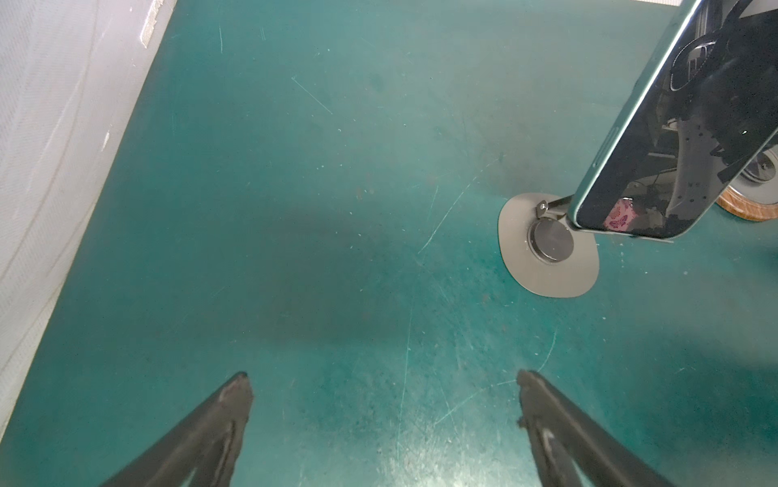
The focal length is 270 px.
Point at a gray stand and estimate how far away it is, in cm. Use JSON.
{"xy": [549, 254], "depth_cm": 21.4}
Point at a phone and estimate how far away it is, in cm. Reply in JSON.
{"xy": [695, 124], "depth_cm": 12.7}
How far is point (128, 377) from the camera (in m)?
0.169
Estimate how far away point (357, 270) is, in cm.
20.3
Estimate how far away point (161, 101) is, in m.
0.235
